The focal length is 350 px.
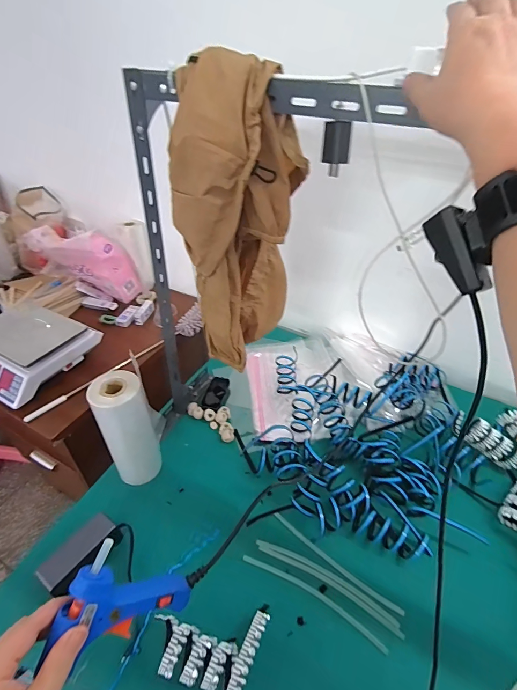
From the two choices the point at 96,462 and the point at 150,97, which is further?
the point at 96,462

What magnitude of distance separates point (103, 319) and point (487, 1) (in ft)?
3.940

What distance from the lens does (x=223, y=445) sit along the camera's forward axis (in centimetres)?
83.0

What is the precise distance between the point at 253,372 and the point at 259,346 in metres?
0.093

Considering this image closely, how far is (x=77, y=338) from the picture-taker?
0.984 metres

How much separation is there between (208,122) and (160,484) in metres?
0.668

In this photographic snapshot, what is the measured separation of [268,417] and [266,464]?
16.0cm

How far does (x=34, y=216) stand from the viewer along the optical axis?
132.8 cm

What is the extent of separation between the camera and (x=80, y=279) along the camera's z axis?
4.364 feet

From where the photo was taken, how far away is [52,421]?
0.908 metres

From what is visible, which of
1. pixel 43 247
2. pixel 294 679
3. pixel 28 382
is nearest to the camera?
pixel 294 679

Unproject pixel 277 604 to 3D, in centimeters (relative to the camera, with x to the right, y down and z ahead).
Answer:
(3.2, 43.1, 58.6)

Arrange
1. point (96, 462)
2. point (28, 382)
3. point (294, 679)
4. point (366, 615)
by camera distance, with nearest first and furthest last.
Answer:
point (294, 679) < point (366, 615) < point (28, 382) < point (96, 462)

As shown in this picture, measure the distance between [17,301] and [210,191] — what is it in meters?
1.137

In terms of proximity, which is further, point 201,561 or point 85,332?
point 85,332

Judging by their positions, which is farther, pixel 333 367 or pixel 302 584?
pixel 333 367

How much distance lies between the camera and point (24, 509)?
1.438 m

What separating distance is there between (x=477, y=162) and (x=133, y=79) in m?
0.475

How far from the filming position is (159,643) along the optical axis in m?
0.548

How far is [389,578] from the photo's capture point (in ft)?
2.064

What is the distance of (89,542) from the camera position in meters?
0.617

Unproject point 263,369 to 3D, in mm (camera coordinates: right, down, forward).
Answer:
(14, 72, 1019)

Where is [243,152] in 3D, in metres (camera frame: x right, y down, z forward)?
(-0.018, -0.238, 0.435)
